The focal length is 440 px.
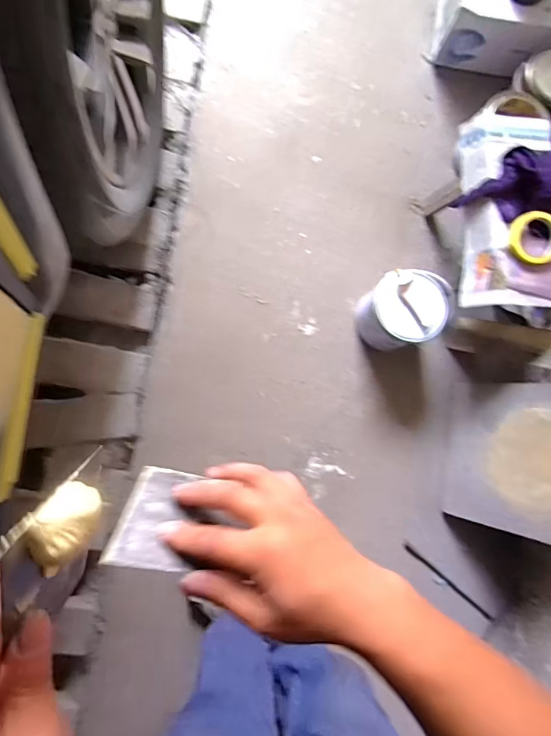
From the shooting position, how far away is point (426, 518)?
40.94 inches

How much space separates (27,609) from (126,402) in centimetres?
84.8

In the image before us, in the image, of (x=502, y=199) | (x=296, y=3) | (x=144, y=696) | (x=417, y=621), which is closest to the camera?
(x=417, y=621)

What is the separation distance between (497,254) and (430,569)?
0.718 metres

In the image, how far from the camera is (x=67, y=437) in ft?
3.315

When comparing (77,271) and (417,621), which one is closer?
(417,621)

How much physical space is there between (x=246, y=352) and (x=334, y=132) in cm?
60.8

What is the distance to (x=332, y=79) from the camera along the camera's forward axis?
113.0 cm

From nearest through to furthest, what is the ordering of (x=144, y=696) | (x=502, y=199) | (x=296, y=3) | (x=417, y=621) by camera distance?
(x=417, y=621)
(x=502, y=199)
(x=144, y=696)
(x=296, y=3)

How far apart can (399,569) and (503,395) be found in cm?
47.2

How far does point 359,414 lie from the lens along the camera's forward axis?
40.90 inches

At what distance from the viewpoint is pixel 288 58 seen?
112.2 centimetres

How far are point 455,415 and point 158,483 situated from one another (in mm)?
887

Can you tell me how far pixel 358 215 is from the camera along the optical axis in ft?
3.610

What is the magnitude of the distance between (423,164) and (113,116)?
2.486 feet

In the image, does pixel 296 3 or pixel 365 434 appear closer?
pixel 365 434

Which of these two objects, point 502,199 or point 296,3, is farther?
point 296,3

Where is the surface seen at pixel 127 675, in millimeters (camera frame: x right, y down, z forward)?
(-336, 697, 988)

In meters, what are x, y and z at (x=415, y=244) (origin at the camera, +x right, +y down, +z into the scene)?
(0.354, -0.313, 1.100)

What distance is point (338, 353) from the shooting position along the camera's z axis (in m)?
1.043

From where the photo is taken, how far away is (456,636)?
28.0cm

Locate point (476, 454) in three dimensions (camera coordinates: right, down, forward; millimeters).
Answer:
(459, 198, 994)

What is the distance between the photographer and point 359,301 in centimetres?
105.5
